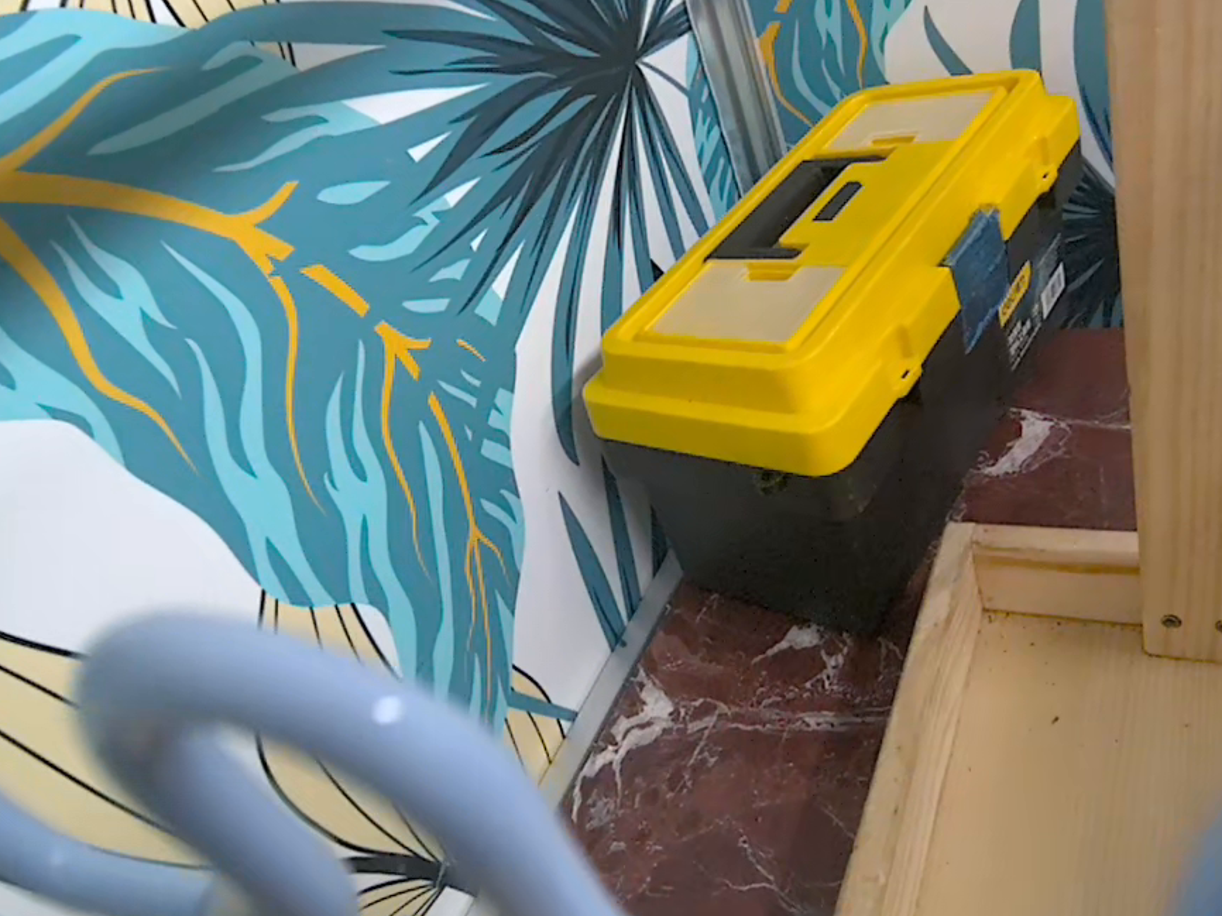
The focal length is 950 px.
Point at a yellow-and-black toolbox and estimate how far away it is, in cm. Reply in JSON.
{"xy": [807, 373], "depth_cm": 45.8}
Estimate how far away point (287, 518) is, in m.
0.442
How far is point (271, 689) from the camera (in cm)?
6.3
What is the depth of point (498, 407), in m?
0.559
